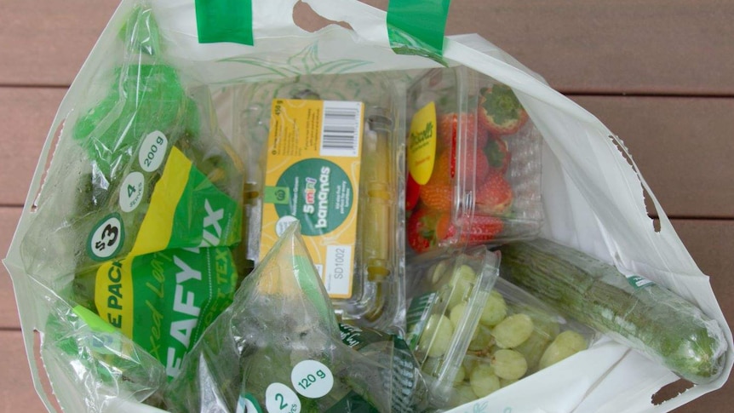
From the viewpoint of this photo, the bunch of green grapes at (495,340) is 67 centimetres away.
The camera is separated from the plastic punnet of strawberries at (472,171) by 72 centimetres.
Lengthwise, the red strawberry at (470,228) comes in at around 5 centimetres.
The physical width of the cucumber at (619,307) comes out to 4 centimetres.
